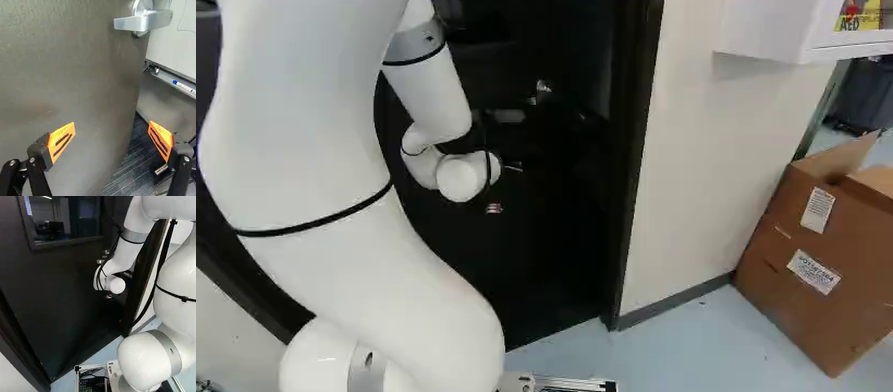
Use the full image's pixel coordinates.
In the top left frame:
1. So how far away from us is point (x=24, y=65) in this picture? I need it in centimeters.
13.5 centimeters
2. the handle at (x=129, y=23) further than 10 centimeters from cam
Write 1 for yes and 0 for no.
1
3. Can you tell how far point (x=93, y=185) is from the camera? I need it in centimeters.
53.6 centimeters
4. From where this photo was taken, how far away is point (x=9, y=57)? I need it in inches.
4.8 inches
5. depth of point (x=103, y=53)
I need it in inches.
8.2 inches
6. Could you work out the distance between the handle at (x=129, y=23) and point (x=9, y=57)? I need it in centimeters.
18.3 centimeters
